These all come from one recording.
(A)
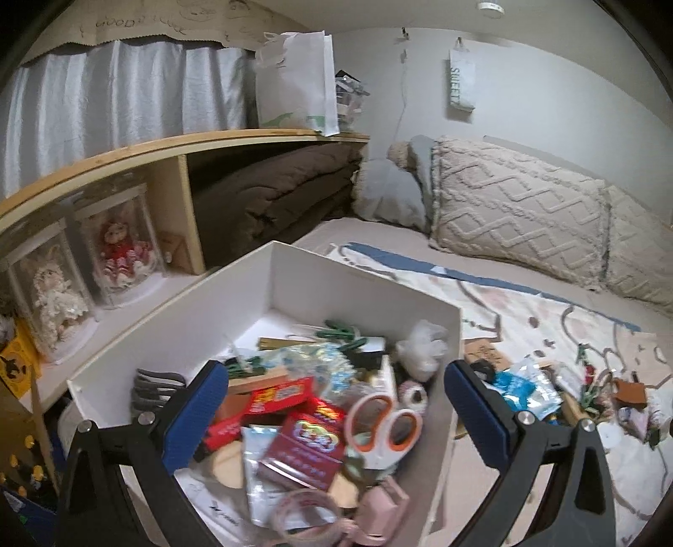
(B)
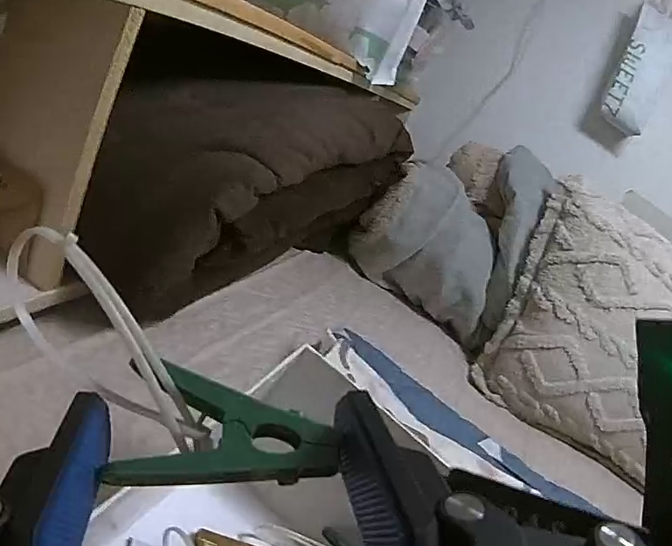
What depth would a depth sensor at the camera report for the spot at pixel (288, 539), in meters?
0.322 metres
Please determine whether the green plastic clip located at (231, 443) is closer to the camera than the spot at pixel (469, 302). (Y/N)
Y
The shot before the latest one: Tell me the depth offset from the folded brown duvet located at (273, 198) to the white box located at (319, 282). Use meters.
-0.171 metres
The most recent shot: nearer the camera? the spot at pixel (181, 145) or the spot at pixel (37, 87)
the spot at pixel (37, 87)
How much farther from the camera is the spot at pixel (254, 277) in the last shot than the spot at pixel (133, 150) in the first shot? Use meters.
0.429 metres
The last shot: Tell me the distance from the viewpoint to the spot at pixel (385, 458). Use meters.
0.095 metres
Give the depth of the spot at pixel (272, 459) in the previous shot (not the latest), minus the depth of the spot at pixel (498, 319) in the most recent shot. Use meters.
-0.712 metres
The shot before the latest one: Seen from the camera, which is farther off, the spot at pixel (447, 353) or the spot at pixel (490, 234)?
the spot at pixel (490, 234)
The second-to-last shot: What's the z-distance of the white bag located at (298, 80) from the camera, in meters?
0.607 metres
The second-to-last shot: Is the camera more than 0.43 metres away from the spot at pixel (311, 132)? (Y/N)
Y
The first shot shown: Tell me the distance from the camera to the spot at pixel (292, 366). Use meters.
0.269 metres
